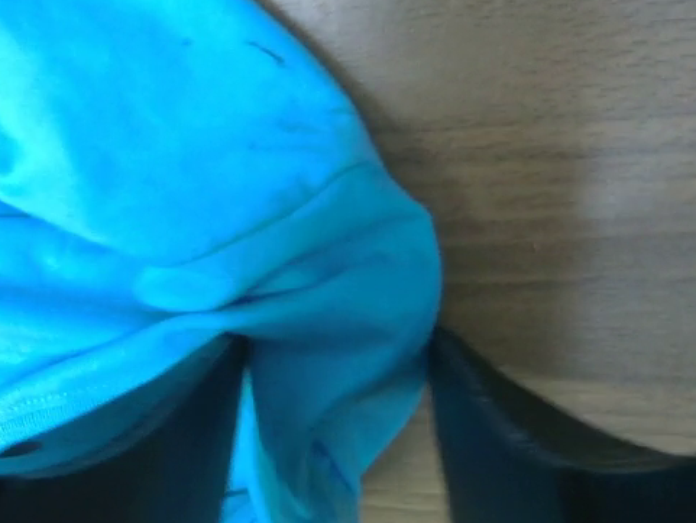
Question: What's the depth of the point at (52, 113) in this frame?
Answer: Estimated at 13.2 centimeters.

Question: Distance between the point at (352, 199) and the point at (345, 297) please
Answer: That's roughly 2.3 centimeters.

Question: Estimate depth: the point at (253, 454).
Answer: Its depth is about 13.9 centimeters.

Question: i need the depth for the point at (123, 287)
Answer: The depth is 14.7 centimeters.

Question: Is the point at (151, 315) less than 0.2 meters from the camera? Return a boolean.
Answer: true

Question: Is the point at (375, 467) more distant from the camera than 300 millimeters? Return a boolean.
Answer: false

